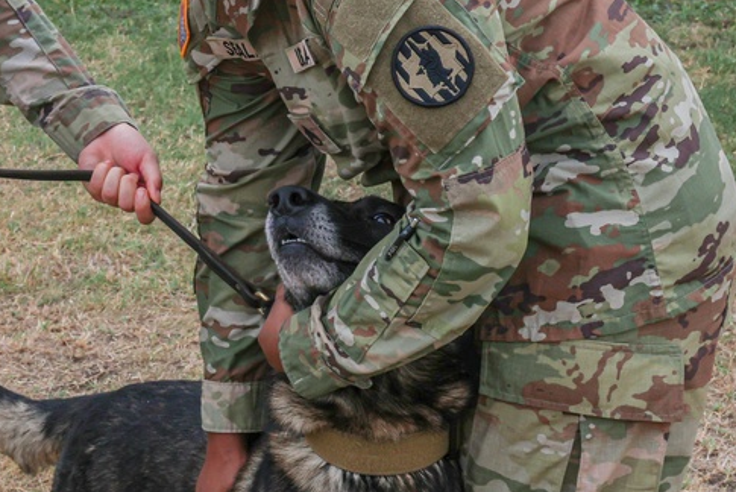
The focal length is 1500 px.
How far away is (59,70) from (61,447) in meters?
0.90

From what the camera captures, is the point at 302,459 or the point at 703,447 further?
the point at 703,447

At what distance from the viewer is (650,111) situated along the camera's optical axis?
238 cm

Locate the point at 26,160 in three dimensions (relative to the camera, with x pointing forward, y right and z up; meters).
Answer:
(6.84, -1.57, 0.40)

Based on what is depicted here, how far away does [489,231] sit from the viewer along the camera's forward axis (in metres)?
2.14

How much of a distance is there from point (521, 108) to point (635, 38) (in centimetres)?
23

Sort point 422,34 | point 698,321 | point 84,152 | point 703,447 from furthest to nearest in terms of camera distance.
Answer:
point 703,447 > point 84,152 > point 698,321 > point 422,34

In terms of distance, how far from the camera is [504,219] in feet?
7.03

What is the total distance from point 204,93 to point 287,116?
181 millimetres

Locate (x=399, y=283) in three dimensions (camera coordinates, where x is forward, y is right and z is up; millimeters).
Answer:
(2208, 46, -54)

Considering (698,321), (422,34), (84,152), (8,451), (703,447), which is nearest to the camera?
(422,34)

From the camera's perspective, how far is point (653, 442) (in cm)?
244

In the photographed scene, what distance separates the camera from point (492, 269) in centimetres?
218

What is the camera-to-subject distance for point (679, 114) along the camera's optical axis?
242 centimetres

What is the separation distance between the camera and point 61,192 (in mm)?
6473

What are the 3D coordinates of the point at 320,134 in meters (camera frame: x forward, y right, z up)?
(2.48, -0.08, 0.18)

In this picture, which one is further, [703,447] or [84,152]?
[703,447]

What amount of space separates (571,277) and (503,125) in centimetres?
36

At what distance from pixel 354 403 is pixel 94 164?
0.73 metres

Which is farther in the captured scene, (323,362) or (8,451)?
(8,451)

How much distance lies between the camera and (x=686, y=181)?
2.40 meters

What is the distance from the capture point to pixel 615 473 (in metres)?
2.43

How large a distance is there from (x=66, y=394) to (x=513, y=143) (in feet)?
10.4
